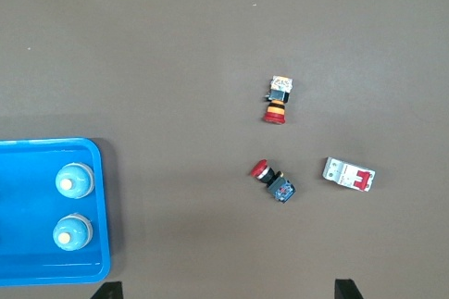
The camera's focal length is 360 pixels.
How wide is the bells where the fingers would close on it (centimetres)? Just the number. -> 6.1
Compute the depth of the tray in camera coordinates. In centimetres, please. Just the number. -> 65.2
